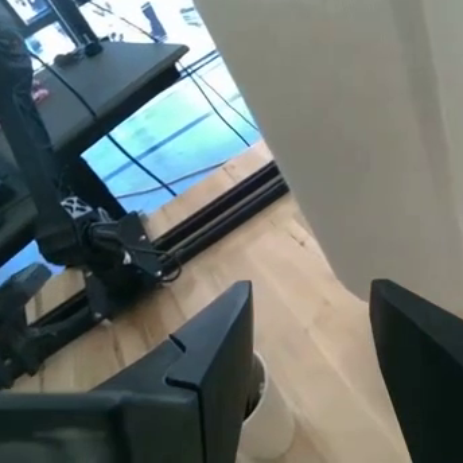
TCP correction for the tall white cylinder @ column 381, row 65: 3 centimetres to the right, then 5 centimetres up
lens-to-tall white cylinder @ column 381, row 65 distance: 17 centimetres
